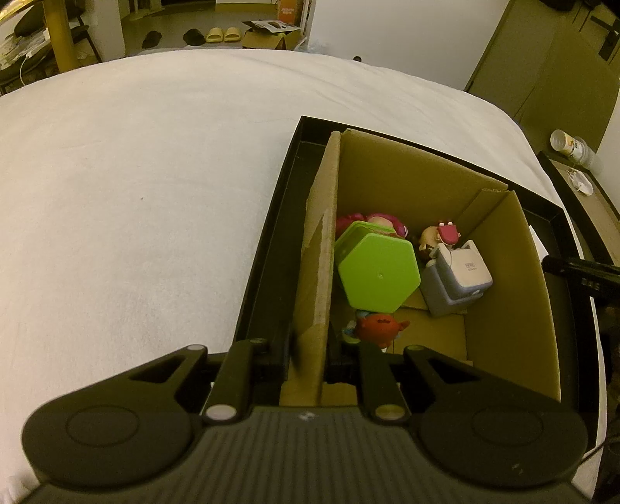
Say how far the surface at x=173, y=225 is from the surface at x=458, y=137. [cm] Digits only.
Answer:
42.0
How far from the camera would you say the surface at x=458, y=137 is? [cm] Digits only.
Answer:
38.3
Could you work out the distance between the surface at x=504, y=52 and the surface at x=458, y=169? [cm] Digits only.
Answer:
146.2
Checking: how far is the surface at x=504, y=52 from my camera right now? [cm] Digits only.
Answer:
88.4
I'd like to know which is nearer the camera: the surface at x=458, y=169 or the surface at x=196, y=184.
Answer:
surface at x=458, y=169
